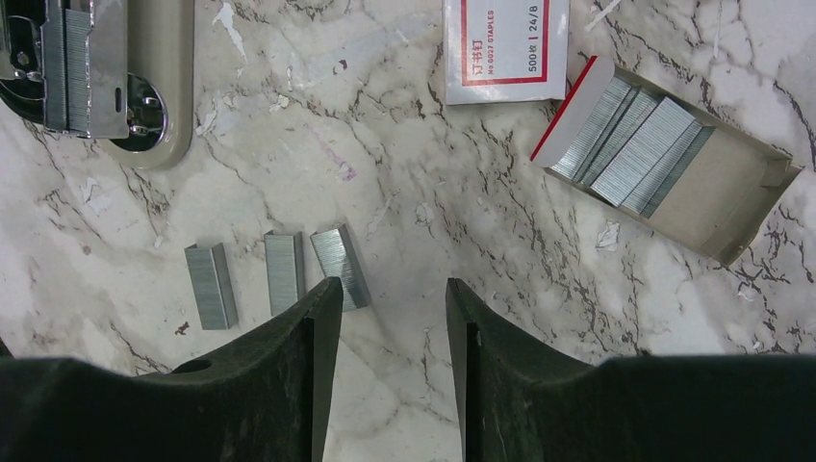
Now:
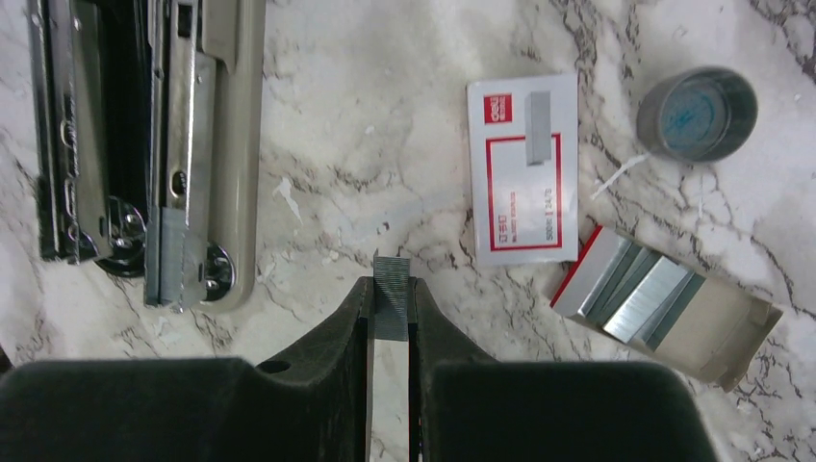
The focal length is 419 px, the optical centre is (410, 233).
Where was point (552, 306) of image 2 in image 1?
[532, 161]
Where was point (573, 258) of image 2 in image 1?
[559, 97]
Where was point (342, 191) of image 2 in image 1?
[292, 19]
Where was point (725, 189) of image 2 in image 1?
[748, 18]
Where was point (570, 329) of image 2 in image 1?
[553, 196]
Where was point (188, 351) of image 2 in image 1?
[120, 220]
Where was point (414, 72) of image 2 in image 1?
out of view
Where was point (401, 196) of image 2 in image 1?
[361, 26]
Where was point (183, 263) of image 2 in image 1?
[91, 77]
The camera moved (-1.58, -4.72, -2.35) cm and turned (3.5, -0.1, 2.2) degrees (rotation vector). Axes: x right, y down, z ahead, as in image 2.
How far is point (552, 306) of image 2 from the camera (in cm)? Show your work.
Match in image 1: (532, 161)
Lens distortion: small
Corrected for the turn = (532, 161) rotated by (-3.5, 0.1, -2.2) degrees = (529, 182)
Disparity in y = 182 - 306 = -124 px
Pixels from centre = 182 - 233 = -51 px
Depth = (focal length * move down - pixels from centre * move ahead) / disparity = (419 * (-4.72) - (-51) * (-2.35)) / (-124) = (-1977.68 - 119.85) / (-124) = -2097.53 / (-124) = 16.9 cm
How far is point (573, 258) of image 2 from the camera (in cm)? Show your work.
Match in image 1: (559, 97)
Lens distortion: small
Corrected for the turn = (559, 97) rotated by (-3.5, 0.1, -2.2) degrees = (552, 119)
Disparity in y = 119 - 258 = -139 px
Pixels from centre = 119 - 233 = -114 px
Depth = (focal length * move down - pixels from centre * move ahead) / disparity = (419 * (-4.72) - (-114) * (-2.35)) / (-139) = (-1977.68 - 267.9) / (-139) = -2245.58 / (-139) = 16.2 cm
